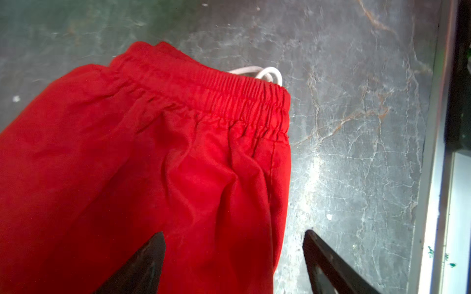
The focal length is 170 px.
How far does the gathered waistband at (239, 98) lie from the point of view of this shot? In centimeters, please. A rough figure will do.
14

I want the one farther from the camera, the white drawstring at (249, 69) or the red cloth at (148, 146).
white drawstring

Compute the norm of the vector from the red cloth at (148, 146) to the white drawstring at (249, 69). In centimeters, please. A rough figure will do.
13

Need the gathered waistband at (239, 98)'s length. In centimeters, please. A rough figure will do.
15

